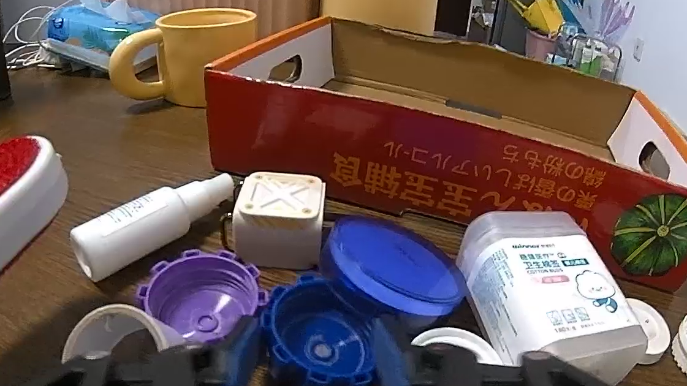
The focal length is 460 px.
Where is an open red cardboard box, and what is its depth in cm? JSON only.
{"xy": [439, 169], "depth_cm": 24.3}
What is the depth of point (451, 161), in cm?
23.8
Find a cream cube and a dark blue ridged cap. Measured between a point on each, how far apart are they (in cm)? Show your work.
Cream cube: pixel (279, 218), depth ≈ 21.3 cm
Dark blue ridged cap: pixel (319, 344), depth ≈ 16.4 cm
Gap across the image ≈ 5.0 cm
Depth gap = 21.3 − 16.4 = 4.9 cm
Total distance = √(gap across the image² + depth gap²) = √(5.0² + 4.9²) = 7.0 cm
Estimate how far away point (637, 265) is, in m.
0.225
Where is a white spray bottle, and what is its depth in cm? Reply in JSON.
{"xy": [151, 224], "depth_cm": 21.9}
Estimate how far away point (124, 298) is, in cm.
20.6
